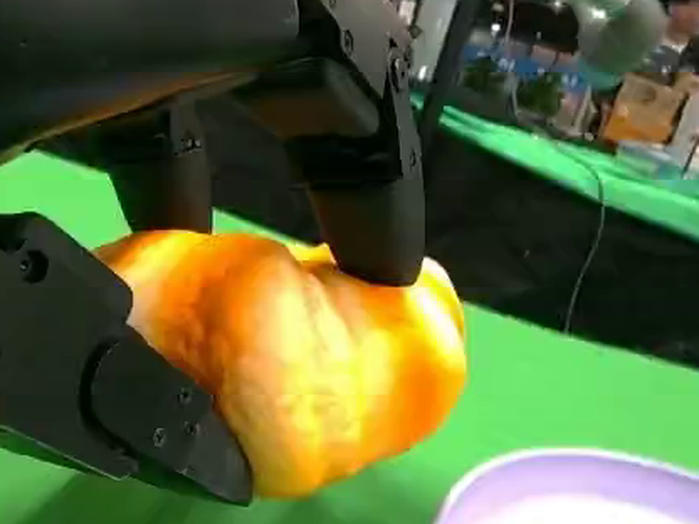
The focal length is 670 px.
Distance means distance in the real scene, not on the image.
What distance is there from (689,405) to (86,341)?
395mm

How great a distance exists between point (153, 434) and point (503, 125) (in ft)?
3.17

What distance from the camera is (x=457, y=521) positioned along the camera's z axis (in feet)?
0.62

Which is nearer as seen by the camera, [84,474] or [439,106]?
[84,474]

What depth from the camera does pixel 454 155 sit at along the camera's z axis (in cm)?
80.9

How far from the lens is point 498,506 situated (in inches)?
8.25

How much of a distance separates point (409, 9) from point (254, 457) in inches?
59.02

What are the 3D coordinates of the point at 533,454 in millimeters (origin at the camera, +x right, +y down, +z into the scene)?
(60, 63, 221)

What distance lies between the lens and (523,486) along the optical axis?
0.22 m

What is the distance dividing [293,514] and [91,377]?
13.1 cm

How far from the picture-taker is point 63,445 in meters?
0.09

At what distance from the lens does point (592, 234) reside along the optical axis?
0.80m

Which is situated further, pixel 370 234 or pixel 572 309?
pixel 572 309

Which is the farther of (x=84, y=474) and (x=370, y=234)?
(x=84, y=474)

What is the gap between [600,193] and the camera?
793mm

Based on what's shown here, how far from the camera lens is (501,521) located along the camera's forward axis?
0.689 feet

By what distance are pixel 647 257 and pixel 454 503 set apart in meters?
0.70

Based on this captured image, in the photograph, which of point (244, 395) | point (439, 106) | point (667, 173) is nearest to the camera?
point (244, 395)

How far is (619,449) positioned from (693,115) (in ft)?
6.38

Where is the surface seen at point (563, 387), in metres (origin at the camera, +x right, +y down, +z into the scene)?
(0.117, 0.069, 0.373)

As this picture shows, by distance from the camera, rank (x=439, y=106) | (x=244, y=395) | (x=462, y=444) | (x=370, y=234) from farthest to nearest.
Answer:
(x=439, y=106) → (x=462, y=444) → (x=370, y=234) → (x=244, y=395)

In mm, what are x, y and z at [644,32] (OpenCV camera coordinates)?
(608, -477, 1377)

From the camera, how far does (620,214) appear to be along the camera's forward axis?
794 millimetres
